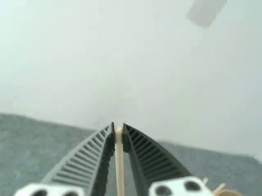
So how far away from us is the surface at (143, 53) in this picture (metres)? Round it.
0.40

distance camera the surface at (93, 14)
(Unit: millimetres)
337

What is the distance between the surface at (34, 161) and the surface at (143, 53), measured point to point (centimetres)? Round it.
33

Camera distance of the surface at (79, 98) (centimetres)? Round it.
45

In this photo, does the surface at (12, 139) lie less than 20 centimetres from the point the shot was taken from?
No

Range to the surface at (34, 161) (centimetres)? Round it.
39

